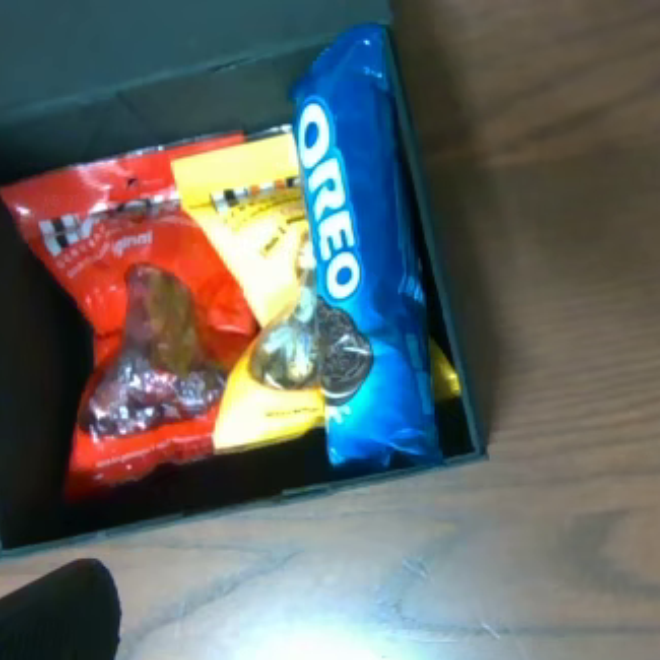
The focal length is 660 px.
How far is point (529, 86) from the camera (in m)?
0.342
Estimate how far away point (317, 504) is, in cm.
32.5
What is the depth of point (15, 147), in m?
0.292
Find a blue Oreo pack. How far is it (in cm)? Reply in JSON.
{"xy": [382, 427], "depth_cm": 24.2}
